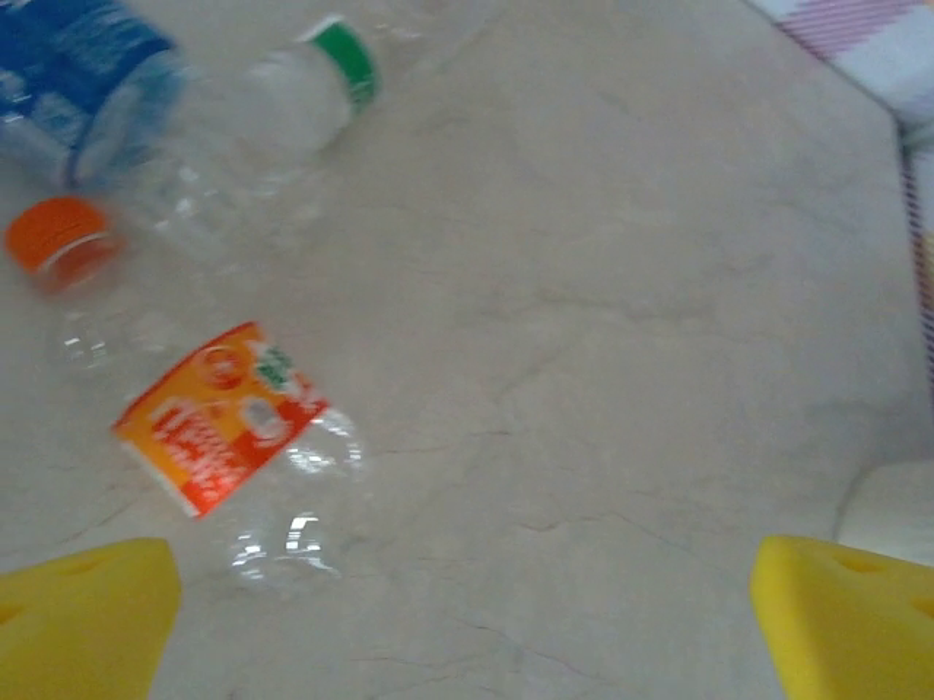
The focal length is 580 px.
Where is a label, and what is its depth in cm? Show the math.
Pixel: (235, 401)
Endpoints: (154, 472), (287, 356)
Span in the image = √((287 − 154)² + (472 − 356)²) = 176 px
Real span ≈ 5.6 cm
Depth = focal length × real span ÷ span in the image = 580 × 5.6 ÷ 176 = 18.5 cm
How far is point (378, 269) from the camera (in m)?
0.275
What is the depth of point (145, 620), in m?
0.085
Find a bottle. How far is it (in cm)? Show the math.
Pixel: (199, 394)
Endpoints: (126, 449), (245, 321)
Span in the image = √((245 − 126)² + (449 − 321)²) = 175 px
Real span ≈ 5.5 cm
Depth = focal length × real span ÷ span in the image = 580 × 5.5 ÷ 175 = 18.2 cm
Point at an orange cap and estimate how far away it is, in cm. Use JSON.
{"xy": [60, 241], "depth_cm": 18.3}
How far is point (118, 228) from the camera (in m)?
0.223
